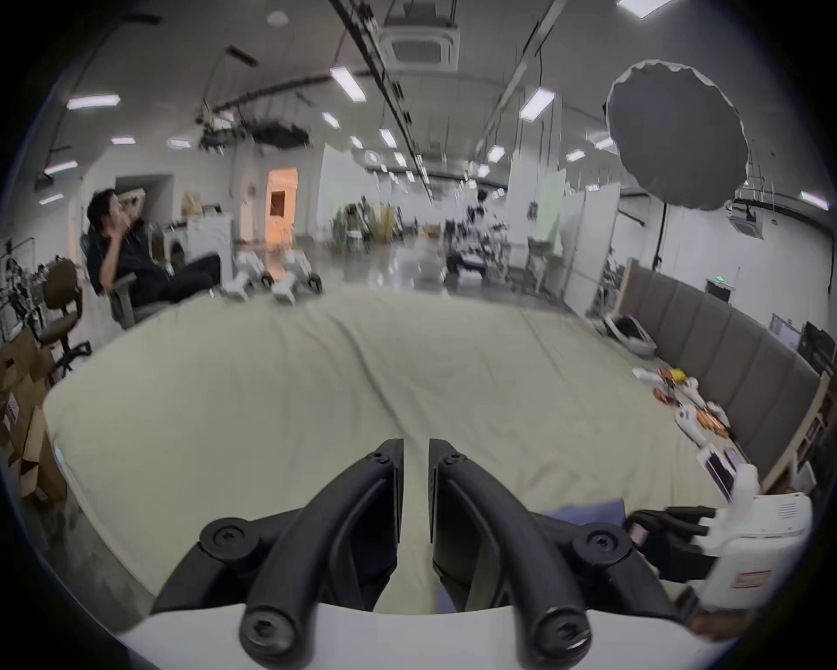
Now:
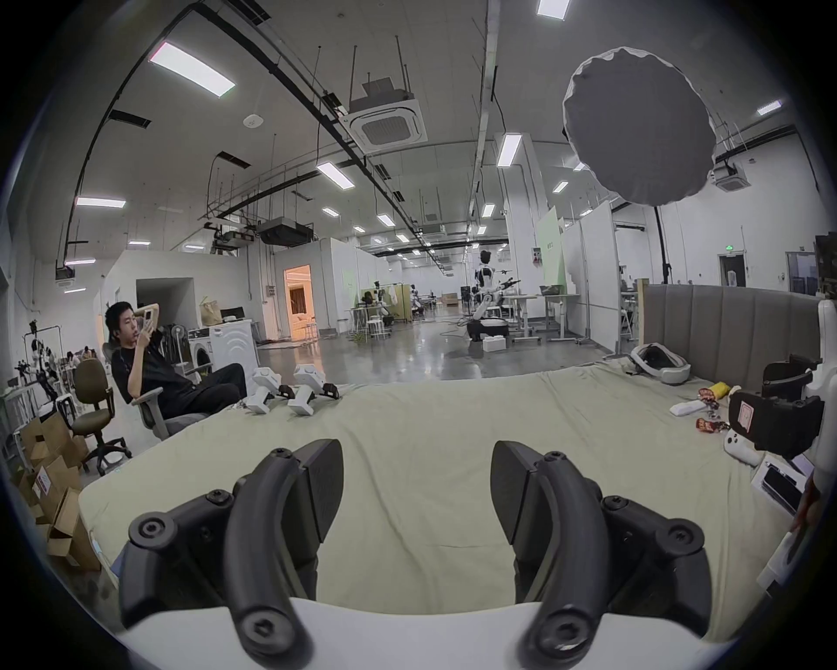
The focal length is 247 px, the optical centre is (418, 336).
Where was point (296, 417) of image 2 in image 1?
[278, 305]
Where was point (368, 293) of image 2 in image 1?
[352, 207]
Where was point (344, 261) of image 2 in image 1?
[334, 171]
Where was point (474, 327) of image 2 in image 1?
[454, 260]
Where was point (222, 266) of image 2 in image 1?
[206, 163]
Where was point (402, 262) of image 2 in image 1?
[392, 183]
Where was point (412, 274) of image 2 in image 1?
[400, 197]
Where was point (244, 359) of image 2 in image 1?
[221, 252]
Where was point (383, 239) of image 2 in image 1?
[380, 156]
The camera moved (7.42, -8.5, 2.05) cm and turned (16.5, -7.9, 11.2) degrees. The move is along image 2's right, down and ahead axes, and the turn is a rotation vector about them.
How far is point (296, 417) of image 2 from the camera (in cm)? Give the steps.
Match in image 1: (278, 305)
Lens distortion: too large to triangulate
Depth ≈ 78.9 cm
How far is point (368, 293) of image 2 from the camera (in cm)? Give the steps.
Match in image 1: (352, 207)
Lens distortion: too large to triangulate
Depth ≈ 648.5 cm
